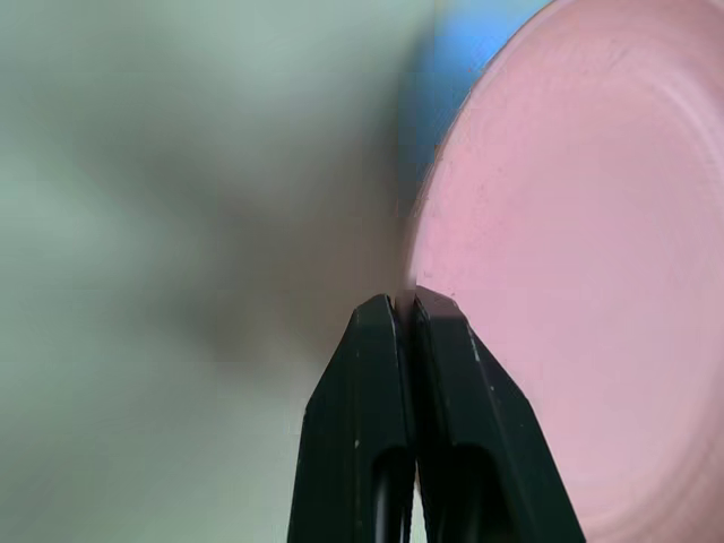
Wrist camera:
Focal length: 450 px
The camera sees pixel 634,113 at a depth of 151 millimetres.
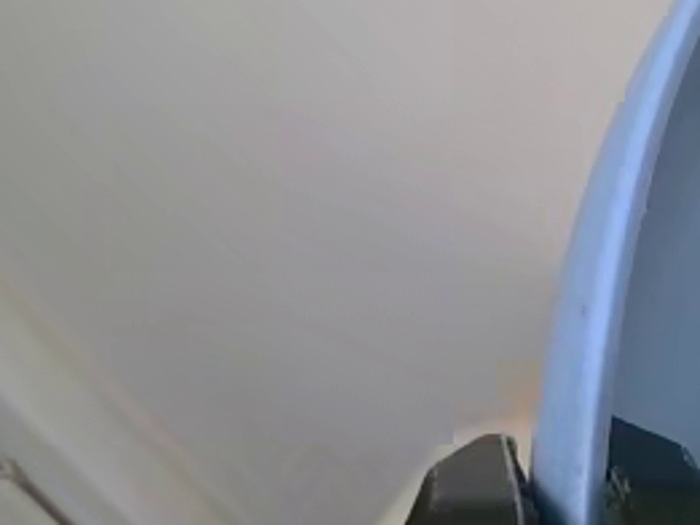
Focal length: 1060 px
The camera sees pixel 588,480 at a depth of 75 millimetres.
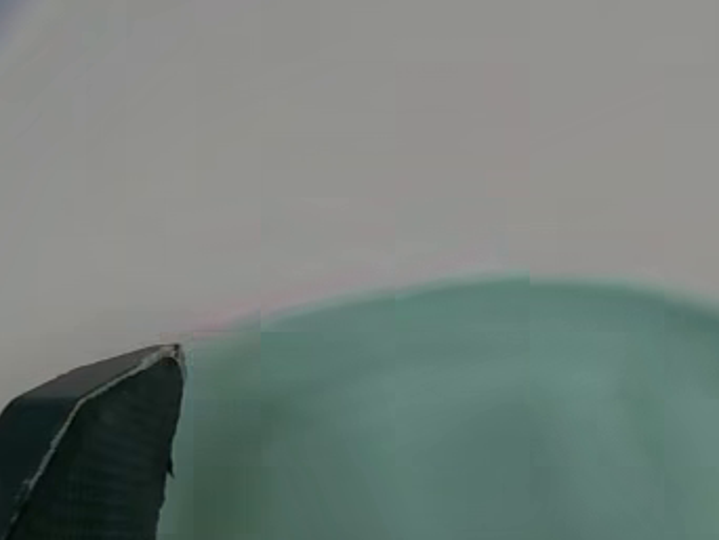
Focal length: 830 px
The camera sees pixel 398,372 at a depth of 175 millimetres.
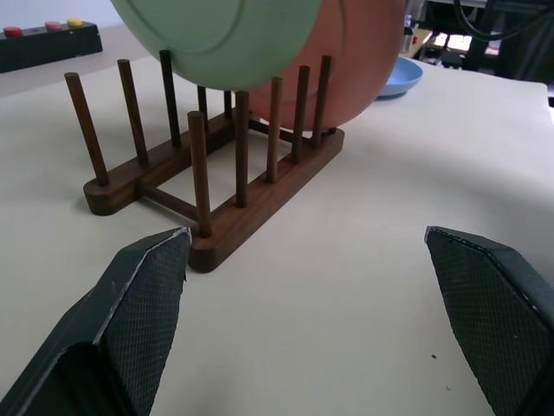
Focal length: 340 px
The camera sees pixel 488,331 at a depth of 73 millimetres.
